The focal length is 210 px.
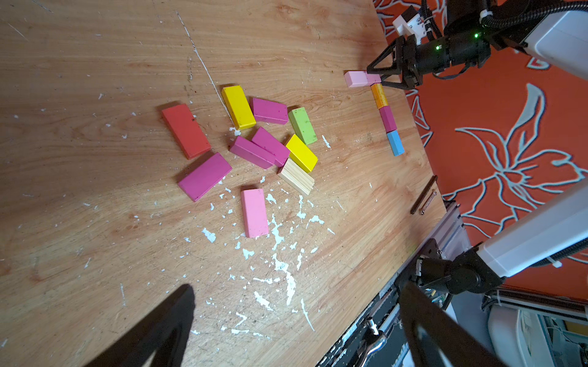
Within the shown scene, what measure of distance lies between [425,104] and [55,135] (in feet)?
2.659

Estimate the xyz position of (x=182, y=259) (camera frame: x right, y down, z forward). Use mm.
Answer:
(-131, 88, 236)

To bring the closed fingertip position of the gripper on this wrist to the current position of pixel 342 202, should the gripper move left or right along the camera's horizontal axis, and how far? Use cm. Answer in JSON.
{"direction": "right", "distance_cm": 8.6}

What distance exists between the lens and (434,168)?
68.4cm

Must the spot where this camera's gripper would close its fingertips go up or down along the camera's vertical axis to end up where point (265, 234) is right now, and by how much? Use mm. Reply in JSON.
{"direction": "down", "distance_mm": 22}

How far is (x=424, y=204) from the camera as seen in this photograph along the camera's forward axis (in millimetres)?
546

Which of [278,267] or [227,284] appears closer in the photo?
[227,284]

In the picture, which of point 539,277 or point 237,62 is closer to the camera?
point 237,62

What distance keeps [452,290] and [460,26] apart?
19.33 inches

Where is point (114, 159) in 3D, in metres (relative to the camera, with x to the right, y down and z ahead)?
(-0.195, -0.018, 0.220)

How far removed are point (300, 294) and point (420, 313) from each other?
258mm

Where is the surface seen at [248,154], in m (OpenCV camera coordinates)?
(-0.067, -0.030, 0.284)

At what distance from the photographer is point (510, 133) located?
20.84 inches

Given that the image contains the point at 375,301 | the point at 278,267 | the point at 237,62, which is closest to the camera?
the point at 278,267

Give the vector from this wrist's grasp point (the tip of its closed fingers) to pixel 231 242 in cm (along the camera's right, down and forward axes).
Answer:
(-8.6, 2.9, 17.2)

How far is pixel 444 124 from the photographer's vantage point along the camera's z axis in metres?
0.633

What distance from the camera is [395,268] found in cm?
43.4

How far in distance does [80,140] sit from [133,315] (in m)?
0.174

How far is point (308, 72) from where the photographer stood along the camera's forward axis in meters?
0.406

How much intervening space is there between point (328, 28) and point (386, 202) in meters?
0.392

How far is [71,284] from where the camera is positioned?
187 mm

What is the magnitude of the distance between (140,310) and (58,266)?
79mm

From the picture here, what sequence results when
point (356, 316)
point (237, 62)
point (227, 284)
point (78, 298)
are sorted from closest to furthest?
1. point (78, 298)
2. point (227, 284)
3. point (237, 62)
4. point (356, 316)

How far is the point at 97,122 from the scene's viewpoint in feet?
0.714

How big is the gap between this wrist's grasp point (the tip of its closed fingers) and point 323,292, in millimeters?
267

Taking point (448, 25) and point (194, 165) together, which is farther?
point (448, 25)

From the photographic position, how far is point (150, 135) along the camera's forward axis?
241mm
